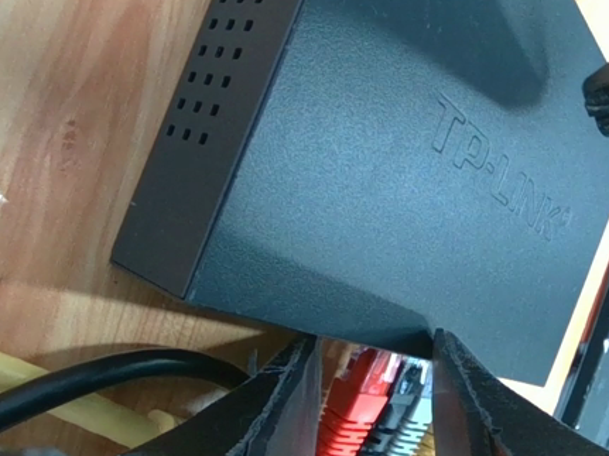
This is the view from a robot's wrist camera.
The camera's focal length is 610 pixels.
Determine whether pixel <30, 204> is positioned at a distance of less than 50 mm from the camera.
No
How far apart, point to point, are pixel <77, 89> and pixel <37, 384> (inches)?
Pixel <77, 89> and pixel <37, 384> sit about 1.9 in from each other.
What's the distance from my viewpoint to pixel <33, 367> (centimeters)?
The z-distance from the camera to pixel <33, 367> is 10.7 cm.
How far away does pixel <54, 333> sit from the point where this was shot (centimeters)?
The estimated depth of pixel <54, 333> from the camera is 11.0 cm.
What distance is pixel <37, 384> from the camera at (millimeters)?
From the viewpoint of this photo, pixel <37, 384> is 104 mm away.
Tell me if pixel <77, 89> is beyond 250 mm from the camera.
No
